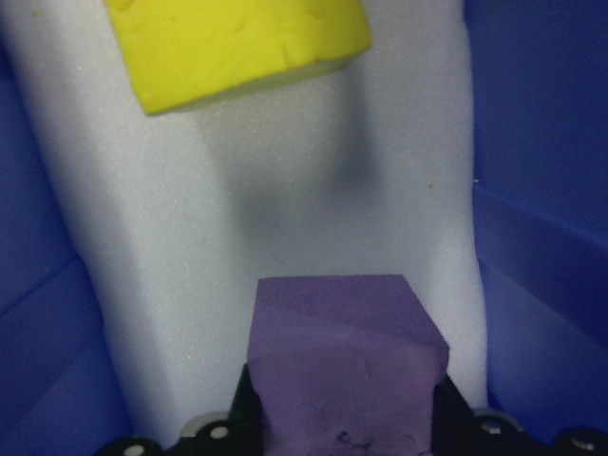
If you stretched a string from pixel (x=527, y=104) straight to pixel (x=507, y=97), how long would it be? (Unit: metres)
About 0.011 metres
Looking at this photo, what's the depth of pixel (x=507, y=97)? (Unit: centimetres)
About 15.1 centimetres
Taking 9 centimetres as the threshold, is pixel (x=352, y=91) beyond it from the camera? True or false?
True
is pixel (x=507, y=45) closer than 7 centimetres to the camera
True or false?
False
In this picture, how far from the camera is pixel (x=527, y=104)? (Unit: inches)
About 5.5 inches
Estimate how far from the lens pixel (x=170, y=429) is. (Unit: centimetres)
About 20.6 centimetres
